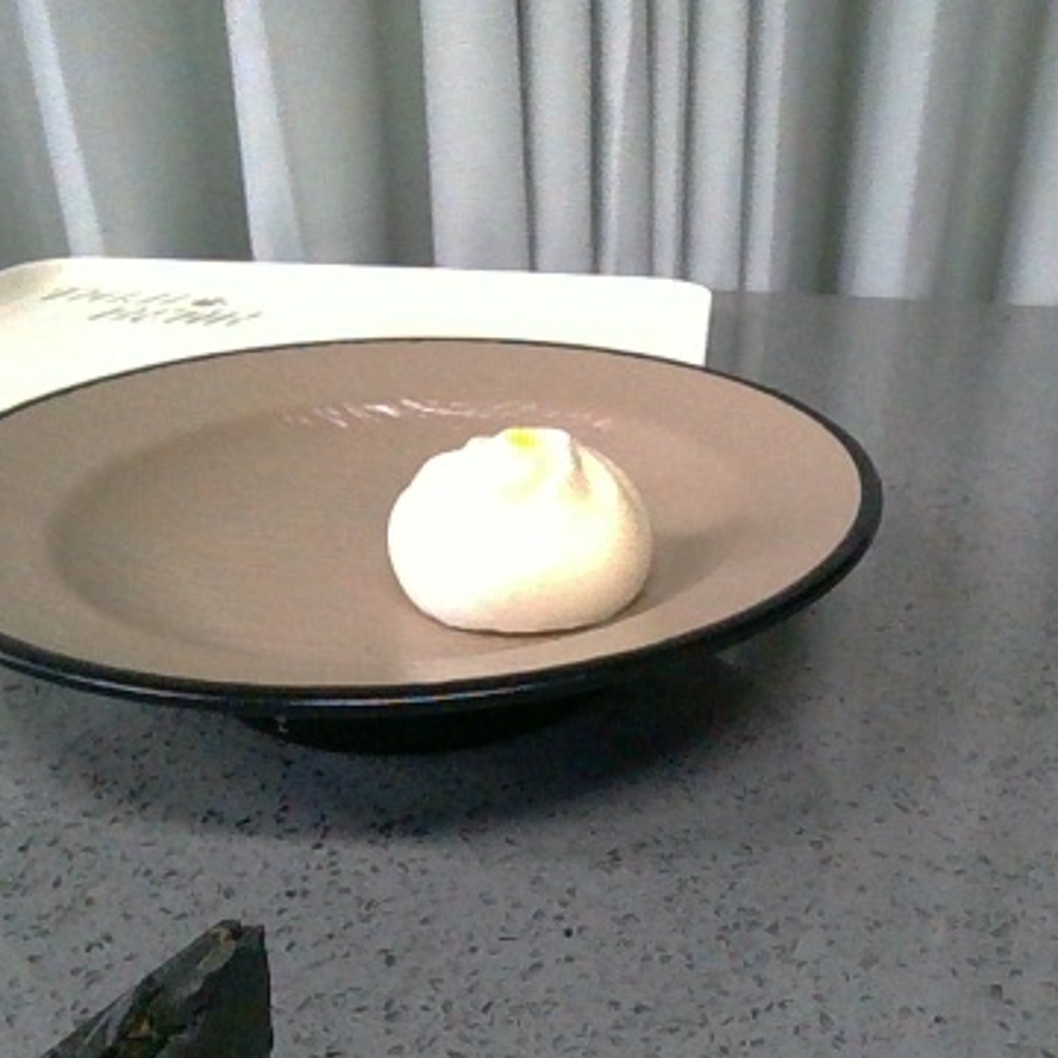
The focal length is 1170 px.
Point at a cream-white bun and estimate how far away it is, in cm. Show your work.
Pixel: (521, 533)
Endpoints: (389, 530), (650, 530)
Apparent span = 650 - 389 = 261 px
Actual span ≈ 5.8 cm
Distance from the camera = focal length × actual span / apparent span = 1170 × 5.8 / 261 = 26.0 cm
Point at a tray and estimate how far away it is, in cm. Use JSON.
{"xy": [127, 312], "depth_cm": 61.9}
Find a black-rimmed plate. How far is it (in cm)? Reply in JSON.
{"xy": [39, 518], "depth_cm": 26.5}
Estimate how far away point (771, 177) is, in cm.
66.0
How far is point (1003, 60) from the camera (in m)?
0.645
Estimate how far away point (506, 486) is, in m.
0.248
